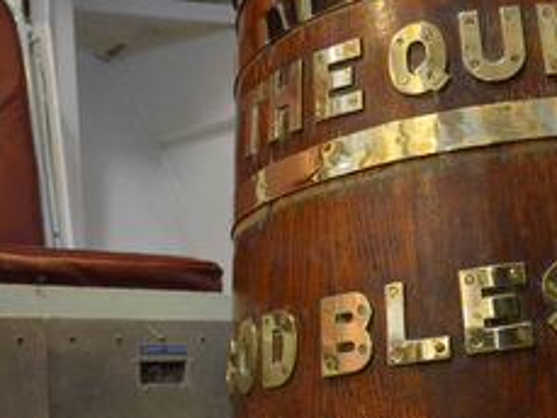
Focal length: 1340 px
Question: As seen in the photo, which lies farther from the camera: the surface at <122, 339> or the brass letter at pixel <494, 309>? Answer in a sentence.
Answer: Depth comparison of the surface at <122, 339> and the brass letter at pixel <494, 309>: the farther is the surface at <122, 339>.

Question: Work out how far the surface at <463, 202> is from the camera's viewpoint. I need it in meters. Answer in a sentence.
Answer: The z-distance from the camera to the surface at <463, 202> is 1.431 m.

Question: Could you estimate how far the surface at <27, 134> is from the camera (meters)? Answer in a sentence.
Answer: The camera is separated from the surface at <27, 134> by 3.163 m.

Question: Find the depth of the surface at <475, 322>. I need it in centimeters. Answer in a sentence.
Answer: In camera coordinates, the surface at <475, 322> has a depth of 139.5 cm.

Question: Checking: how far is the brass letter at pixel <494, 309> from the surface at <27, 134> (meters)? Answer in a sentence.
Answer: distance from the brass letter at pixel <494, 309> to the surface at <27, 134> is roughly 2.091 m

